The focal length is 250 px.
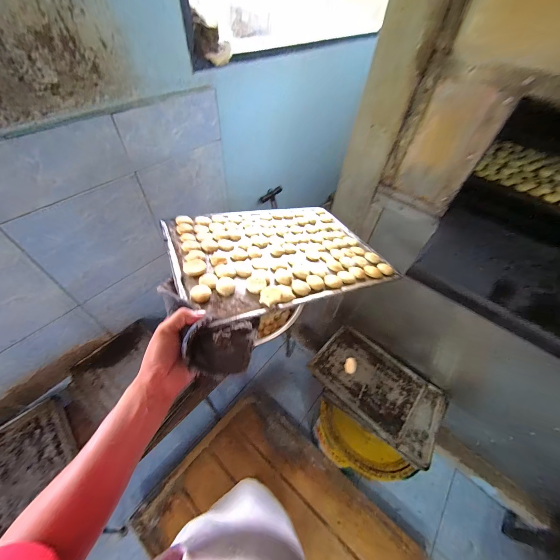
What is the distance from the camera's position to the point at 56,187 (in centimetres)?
74.8

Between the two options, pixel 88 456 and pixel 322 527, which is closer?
pixel 88 456

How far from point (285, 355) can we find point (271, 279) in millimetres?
1400

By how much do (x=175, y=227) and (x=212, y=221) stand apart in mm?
84

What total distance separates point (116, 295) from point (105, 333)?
23.0 centimetres

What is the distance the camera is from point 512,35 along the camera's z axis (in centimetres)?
45.0

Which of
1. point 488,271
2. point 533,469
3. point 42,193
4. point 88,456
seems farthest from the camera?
point 533,469

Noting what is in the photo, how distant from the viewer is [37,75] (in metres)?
0.61

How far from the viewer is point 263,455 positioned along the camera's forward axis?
50.27 inches

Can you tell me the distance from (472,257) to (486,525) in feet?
5.37

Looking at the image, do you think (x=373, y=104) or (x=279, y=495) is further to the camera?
(x=279, y=495)

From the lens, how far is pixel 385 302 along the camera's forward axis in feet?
4.67

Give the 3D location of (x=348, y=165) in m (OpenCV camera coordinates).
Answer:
(0.216, -0.363, 0.786)

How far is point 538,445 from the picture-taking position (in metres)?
0.98

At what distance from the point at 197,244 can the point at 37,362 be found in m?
1.03

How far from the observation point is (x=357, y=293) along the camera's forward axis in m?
1.54

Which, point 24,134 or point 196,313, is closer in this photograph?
point 196,313

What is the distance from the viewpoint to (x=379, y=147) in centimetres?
70.2

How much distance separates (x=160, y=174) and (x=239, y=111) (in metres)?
0.46

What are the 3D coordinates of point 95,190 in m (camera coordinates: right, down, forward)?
(-0.622, -0.302, 0.837)

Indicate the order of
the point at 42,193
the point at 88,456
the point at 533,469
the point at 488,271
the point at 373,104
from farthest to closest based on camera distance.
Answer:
the point at 533,469
the point at 42,193
the point at 373,104
the point at 488,271
the point at 88,456

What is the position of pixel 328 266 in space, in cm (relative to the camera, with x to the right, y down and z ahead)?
(10.2, -2.9, 52.6)

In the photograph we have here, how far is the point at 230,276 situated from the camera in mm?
448
